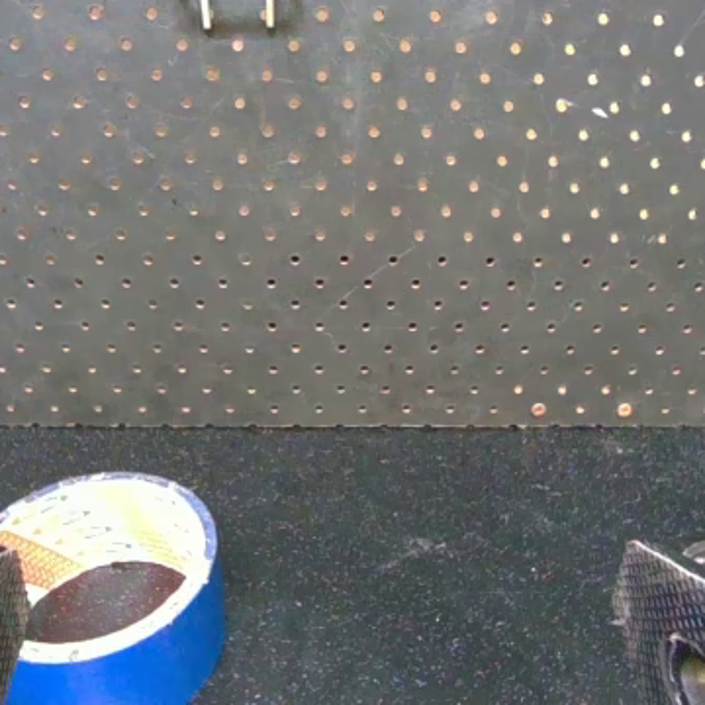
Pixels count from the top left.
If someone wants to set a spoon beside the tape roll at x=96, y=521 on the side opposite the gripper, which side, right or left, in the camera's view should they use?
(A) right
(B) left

(B)

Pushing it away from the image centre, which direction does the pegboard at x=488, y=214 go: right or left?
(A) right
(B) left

(A)

